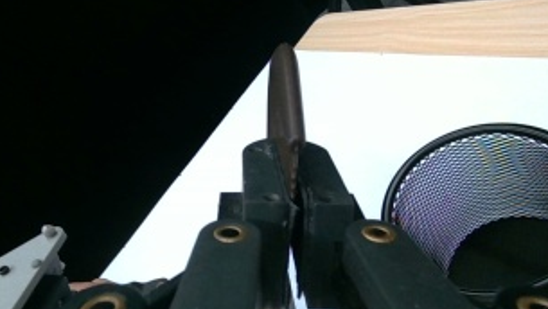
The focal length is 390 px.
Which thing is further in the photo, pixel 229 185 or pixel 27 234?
pixel 27 234

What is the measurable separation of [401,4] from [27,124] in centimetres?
138.7

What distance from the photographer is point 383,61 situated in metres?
0.437

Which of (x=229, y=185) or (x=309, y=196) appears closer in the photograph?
(x=309, y=196)

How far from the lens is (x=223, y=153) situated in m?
0.521

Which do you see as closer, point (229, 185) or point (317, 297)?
point (317, 297)

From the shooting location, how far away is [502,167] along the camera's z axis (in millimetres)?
217

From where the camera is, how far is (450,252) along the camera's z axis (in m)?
0.261

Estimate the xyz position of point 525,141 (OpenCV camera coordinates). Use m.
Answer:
(0.117, -0.006, 0.189)

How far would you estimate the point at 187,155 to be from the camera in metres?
1.325

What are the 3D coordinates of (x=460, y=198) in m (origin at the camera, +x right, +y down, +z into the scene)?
(0.110, 0.026, 0.239)

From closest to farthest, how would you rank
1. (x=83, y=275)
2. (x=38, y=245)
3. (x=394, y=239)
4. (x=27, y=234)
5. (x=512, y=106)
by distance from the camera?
(x=394, y=239) → (x=38, y=245) → (x=512, y=106) → (x=27, y=234) → (x=83, y=275)

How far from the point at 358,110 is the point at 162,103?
939 millimetres

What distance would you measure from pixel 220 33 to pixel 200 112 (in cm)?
27.7

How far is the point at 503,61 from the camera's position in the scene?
341 millimetres

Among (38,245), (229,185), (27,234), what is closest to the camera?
(38,245)

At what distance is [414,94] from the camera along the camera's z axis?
1.249ft

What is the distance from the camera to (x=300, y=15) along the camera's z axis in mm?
1519

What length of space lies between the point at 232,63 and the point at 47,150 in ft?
2.158

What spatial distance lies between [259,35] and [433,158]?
4.212 feet

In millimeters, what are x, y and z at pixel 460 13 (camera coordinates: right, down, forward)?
(205, -155, 439)

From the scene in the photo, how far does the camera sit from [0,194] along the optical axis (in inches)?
39.34

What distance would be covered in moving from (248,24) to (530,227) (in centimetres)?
126.2
